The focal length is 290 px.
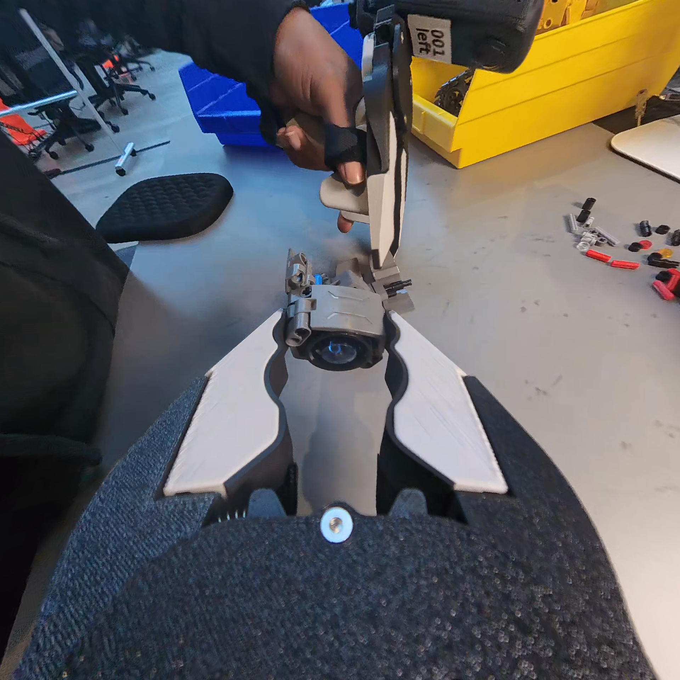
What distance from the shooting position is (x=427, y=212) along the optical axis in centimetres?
30.2

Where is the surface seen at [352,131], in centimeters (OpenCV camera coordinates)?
(0.9, -14.5, 19.8)

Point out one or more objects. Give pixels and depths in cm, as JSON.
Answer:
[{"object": "desk", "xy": [515, 349], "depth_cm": 20.1}, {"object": "grey block assembly", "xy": [340, 323], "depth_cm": 11.8}, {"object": "blue bin", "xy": [220, 99], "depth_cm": 47.4}, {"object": "yellow bin", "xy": [551, 84], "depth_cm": 28.6}]

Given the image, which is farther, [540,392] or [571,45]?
[571,45]

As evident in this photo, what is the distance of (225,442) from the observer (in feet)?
0.231

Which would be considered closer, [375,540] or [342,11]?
[375,540]

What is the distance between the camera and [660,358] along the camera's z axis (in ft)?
0.593

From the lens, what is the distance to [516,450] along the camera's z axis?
2.73 inches

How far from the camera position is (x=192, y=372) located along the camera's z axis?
23.7cm

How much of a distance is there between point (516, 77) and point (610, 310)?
237mm

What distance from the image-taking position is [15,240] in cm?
21.1

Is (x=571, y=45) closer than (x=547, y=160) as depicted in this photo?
Yes

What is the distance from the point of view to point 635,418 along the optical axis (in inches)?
6.50

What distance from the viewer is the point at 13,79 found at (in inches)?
88.93

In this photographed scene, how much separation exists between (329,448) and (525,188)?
0.322 m

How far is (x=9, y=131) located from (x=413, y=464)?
4.820 m

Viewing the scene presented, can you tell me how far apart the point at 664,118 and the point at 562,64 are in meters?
0.152

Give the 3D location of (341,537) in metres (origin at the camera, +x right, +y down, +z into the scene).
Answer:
(0.000, 0.036, 0.052)
